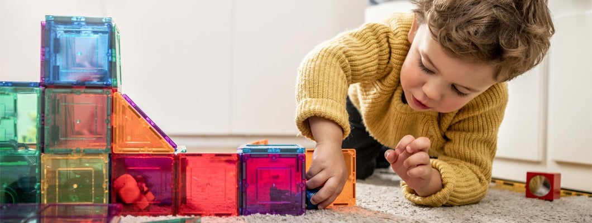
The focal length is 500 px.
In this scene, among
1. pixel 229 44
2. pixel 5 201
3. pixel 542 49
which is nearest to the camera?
pixel 5 201

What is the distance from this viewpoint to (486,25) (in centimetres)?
69

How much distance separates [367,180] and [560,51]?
49 centimetres

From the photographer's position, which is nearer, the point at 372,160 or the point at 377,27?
the point at 377,27

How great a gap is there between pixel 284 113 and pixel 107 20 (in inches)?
38.0

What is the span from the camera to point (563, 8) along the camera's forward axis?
103cm

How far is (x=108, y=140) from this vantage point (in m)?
0.63

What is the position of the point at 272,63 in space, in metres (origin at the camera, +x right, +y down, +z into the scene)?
(-0.07, -0.15, 1.53)

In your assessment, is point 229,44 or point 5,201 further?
point 229,44

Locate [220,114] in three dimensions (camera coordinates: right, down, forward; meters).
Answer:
(-0.23, 0.01, 1.51)

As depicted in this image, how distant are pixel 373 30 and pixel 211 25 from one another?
67 centimetres

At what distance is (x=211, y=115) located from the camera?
1499 millimetres

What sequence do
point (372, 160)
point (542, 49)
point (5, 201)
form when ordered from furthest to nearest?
point (372, 160) > point (542, 49) > point (5, 201)

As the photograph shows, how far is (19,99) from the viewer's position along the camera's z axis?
618 millimetres

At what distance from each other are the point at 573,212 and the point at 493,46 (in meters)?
0.31

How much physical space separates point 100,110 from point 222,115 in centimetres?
88

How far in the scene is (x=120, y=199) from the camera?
2.08 ft

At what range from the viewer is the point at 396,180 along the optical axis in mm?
1165

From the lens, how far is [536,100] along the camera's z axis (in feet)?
3.56

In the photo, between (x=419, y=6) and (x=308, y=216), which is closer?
(x=308, y=216)

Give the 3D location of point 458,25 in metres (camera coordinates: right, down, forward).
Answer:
(0.23, -0.12, 0.70)

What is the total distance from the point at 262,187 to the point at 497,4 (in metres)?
0.41

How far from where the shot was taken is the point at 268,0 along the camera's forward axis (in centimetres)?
150
